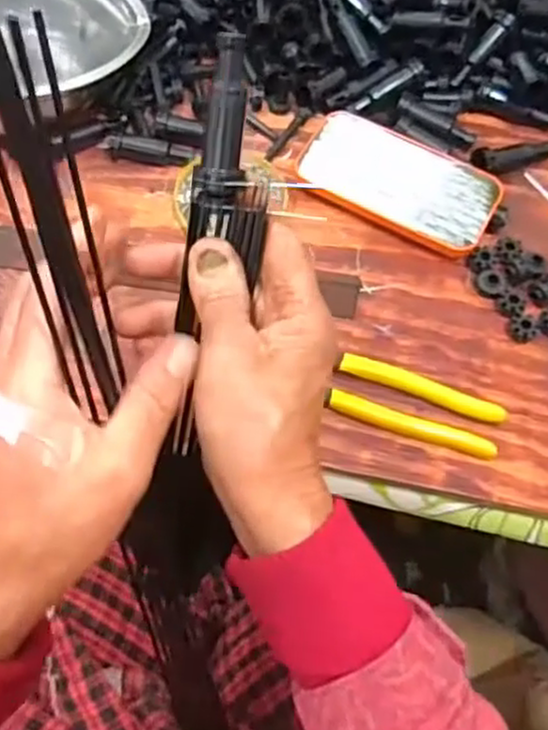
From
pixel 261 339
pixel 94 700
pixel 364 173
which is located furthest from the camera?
pixel 364 173

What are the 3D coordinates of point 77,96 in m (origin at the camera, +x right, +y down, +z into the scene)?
(-0.155, -0.213, 0.551)

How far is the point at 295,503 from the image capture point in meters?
0.310

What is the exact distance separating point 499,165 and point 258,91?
7.81 inches

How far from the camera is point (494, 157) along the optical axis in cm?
57.1

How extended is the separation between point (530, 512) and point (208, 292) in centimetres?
27.4

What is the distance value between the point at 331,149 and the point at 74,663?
41.2cm

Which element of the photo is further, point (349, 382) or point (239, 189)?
point (349, 382)

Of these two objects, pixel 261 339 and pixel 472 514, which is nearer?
pixel 261 339

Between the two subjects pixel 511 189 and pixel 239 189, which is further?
pixel 511 189

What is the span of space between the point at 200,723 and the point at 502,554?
2.459 ft

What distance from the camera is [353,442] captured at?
489 millimetres

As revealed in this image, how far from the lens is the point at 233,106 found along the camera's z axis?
1.032 ft

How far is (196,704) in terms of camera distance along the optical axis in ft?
1.821

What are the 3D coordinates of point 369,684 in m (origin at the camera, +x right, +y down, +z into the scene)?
(0.037, 0.128, 0.313)

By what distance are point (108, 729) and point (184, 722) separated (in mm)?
83

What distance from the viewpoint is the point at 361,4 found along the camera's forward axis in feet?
1.968

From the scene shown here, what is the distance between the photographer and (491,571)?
1185 mm

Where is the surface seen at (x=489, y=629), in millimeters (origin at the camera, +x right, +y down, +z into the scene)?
(311, 386, 1165)

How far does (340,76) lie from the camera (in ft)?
1.972

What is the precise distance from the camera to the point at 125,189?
0.562m

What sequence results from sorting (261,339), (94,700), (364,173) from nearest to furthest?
(261,339) → (94,700) → (364,173)

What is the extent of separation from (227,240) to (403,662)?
0.191 m
